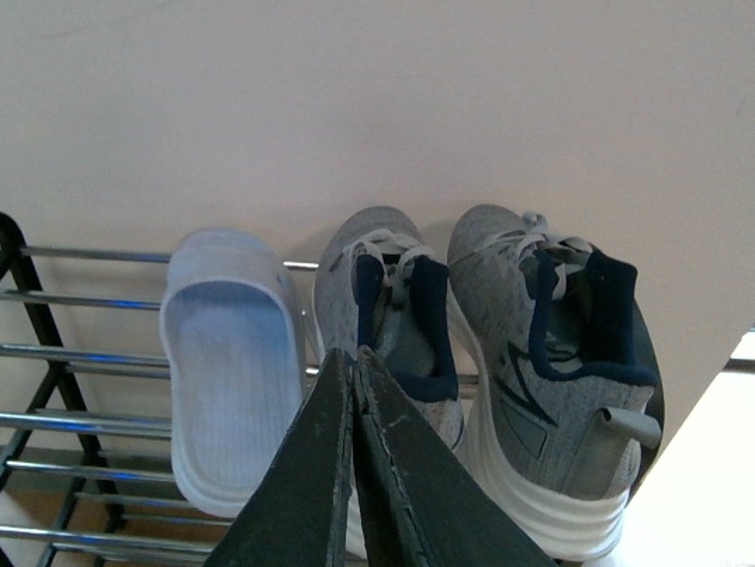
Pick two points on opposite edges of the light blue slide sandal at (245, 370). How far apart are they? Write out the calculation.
Physical size ≈ 9.3 cm
Endpoints: (170, 377), (305, 365)
Size in the image = √((305 - 170)² + (377 - 365)²) = 136 px
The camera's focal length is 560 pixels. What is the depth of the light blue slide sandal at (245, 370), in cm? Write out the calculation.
Depth = focal length · physical size / size in the image = 560 · 9.3 / 136 = 38.3 cm
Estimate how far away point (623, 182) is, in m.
0.480
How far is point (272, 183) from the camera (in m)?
0.500
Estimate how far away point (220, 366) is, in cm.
39.3
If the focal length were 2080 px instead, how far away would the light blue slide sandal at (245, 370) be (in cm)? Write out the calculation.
Depth = focal length · physical size / size in the image = 2080 · 9.3 / 136 = 142.2 cm
